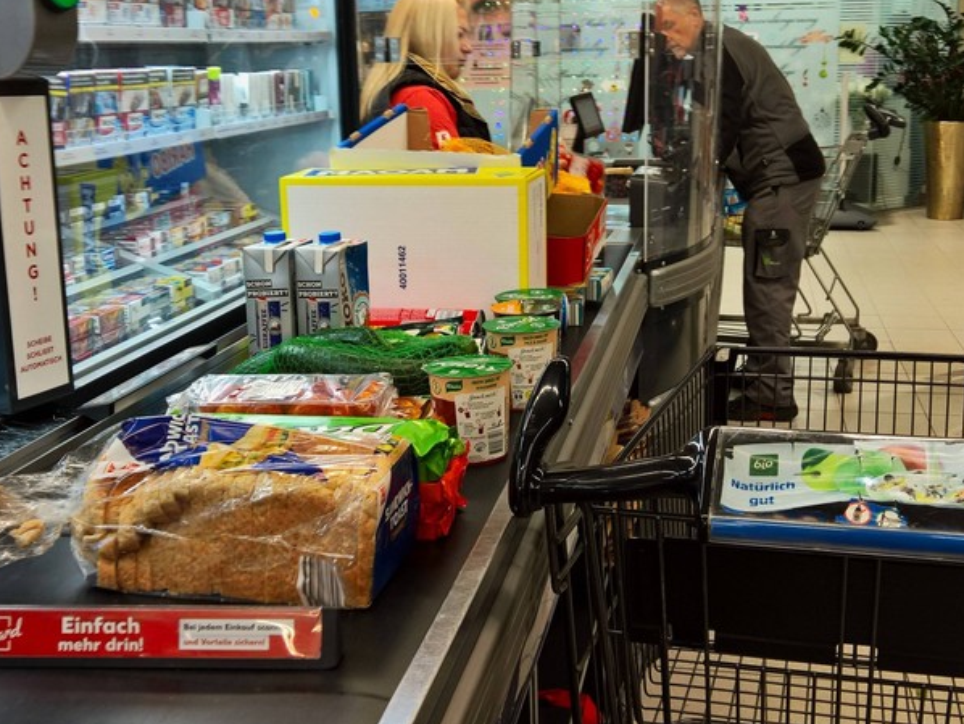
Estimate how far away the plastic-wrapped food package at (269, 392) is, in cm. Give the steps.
Endpoints: (170, 398), (397, 397)
Real size ≈ 32.6 cm
Size in pixels = √((397 - 170)² + (398 - 397)²) = 227 px
Focal length ≈ 1180 px
Depth = focal length · real size / size in pixels = 1180 · 32.6 / 227 = 169.5 cm
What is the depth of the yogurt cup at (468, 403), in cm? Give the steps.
Endpoints: (473, 354), (473, 464)
Real size ≈ 15.5 cm
Size in pixels = 464 - 354 = 110 px
Depth = focal length · real size / size in pixels = 1180 · 15.5 / 110 = 166.3 cm
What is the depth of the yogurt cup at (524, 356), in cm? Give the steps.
Endpoints: (521, 316), (521, 410)
Real size ≈ 15.2 cm
Size in pixels = 410 - 316 = 94 px
Depth = focal length · real size / size in pixels = 1180 · 15.2 / 94 = 190.8 cm
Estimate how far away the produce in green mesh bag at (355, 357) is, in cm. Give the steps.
Endpoints: (234, 372), (477, 345)
Real size ≈ 39.0 cm
Size in pixels = √((477 - 234)² + (372 - 345)²) = 244 px
Depth = focal length · real size / size in pixels = 1180 · 39.0 / 244 = 188.6 cm
